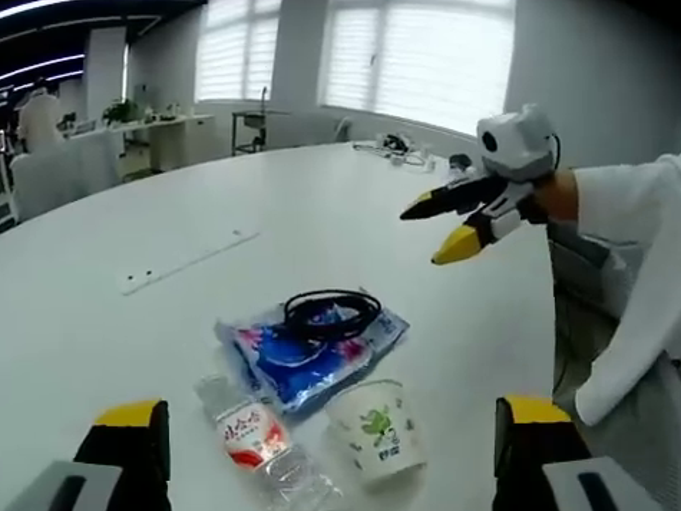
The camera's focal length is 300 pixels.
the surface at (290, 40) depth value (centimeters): 262
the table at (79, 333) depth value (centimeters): 28
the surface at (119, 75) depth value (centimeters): 385
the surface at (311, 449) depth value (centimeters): 23
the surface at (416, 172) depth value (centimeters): 127
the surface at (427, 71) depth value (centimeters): 210
